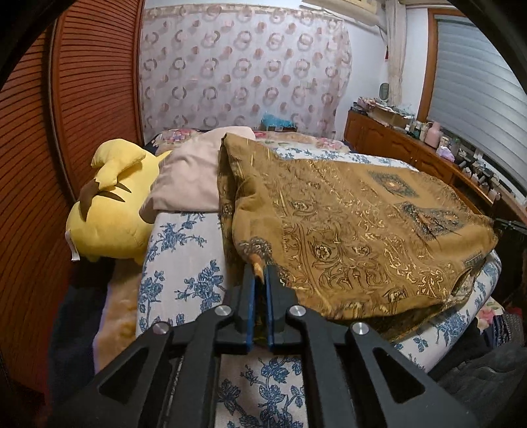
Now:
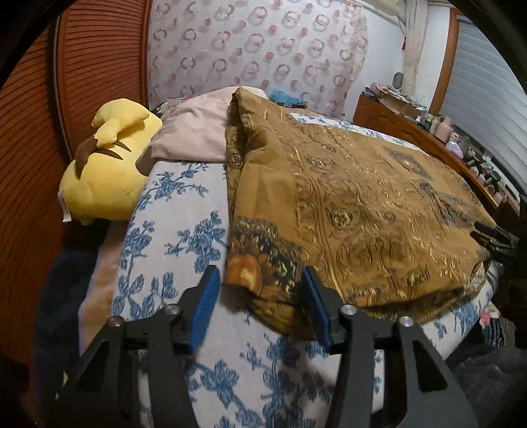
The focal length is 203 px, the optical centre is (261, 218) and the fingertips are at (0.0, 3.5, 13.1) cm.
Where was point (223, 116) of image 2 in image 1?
[214, 163]
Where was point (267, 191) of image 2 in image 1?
[256, 237]
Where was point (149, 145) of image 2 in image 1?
[150, 197]
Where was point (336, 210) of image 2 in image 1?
[317, 244]
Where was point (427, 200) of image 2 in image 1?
[409, 222]
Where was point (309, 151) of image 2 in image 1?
[293, 194]
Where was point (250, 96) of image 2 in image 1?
[237, 143]
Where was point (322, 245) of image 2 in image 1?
[306, 272]
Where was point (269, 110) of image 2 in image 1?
[257, 153]
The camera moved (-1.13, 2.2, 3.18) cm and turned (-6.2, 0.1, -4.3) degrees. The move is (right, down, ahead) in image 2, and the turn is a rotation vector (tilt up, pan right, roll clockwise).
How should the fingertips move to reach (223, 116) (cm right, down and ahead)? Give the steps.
In image 1: (214, 163)
Lens distortion: too large to triangulate
Depth ≈ 25.9 cm
Right of the camera ≈ -5.5 cm
Down from the camera ≈ -14.5 cm
Offset = (right, down, depth) − fingertips = (-5.5, -14.5, 25.9) − (0.0, 3.5, 13.1) = (-5.5, -18.0, 12.8) cm
Between the fingers? no
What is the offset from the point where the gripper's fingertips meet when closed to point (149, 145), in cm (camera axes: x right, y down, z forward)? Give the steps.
In image 1: (150, 197)
Lens distortion: too large to triangulate
Depth ≈ 20.5 cm
Right of the camera ≈ -13.5 cm
Down from the camera ≈ -8.7 cm
Offset = (right, down, depth) − fingertips = (-13.5, -8.7, 20.5) − (0.0, 3.5, 13.1) = (-13.5, -12.2, 7.4) cm
Between the fingers? no
